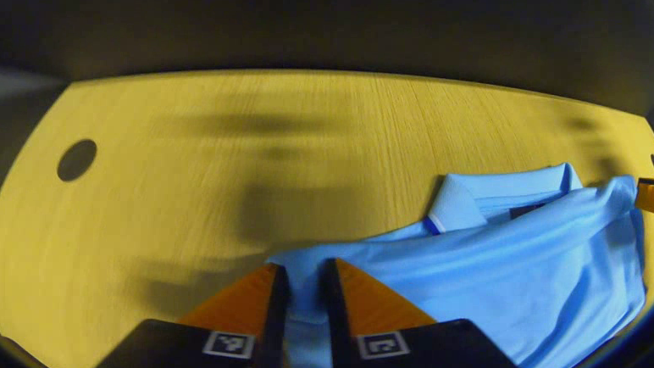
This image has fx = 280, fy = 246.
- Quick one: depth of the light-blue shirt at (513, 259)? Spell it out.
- Six inches
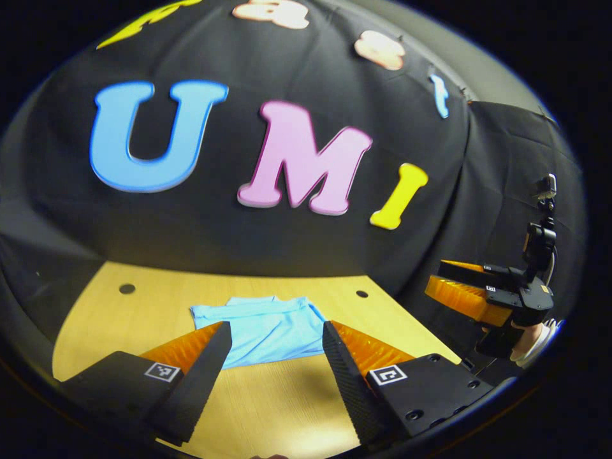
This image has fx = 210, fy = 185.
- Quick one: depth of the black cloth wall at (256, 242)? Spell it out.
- Twenty-three inches
